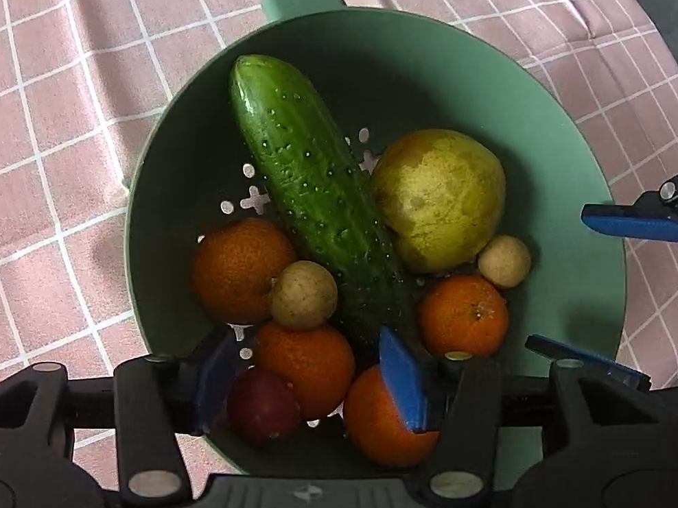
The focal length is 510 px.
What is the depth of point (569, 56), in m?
0.323
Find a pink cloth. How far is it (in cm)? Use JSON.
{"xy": [31, 65], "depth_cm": 24.9}
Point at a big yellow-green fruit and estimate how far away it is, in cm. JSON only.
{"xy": [439, 199], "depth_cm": 20.6}
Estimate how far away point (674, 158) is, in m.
0.325
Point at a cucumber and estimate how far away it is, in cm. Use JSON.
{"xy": [312, 195], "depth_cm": 19.0}
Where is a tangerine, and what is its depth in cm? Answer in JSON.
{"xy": [305, 367], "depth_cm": 18.8}
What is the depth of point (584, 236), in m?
0.209
